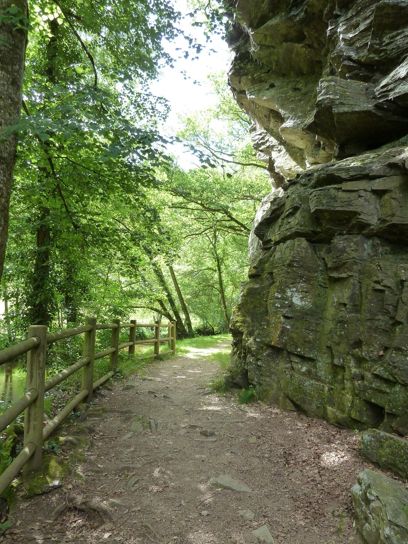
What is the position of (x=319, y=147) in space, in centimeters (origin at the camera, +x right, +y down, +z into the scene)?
(313, -338, 868)

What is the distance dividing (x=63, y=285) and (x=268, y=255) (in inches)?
244

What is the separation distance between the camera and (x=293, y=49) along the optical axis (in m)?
8.80

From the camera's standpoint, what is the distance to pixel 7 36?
4164mm

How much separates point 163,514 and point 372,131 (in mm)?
7085

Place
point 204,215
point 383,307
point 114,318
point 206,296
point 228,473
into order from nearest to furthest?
point 228,473, point 383,307, point 114,318, point 204,215, point 206,296

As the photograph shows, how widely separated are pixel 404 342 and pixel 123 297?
8.27m

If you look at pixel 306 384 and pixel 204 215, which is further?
pixel 204 215

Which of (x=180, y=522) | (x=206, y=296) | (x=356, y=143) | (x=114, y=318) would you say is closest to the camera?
(x=180, y=522)

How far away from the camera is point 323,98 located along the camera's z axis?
6.31 metres

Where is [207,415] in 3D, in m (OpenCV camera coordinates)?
(0.06, 2.43, 5.40)

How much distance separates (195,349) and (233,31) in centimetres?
1270

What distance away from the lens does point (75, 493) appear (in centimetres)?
313

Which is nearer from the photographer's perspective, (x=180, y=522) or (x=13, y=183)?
(x=180, y=522)

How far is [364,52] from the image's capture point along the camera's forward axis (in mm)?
6668

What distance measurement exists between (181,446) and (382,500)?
2.58m

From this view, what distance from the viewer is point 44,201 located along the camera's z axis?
284 inches

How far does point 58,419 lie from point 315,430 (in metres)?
3.45

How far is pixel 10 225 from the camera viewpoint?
8.78m

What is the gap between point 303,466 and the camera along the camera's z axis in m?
3.74

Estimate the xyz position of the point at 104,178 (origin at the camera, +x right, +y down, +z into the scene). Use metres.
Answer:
(-2.06, -1.92, 6.61)

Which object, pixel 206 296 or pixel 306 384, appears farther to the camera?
pixel 206 296

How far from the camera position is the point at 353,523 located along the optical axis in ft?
9.11
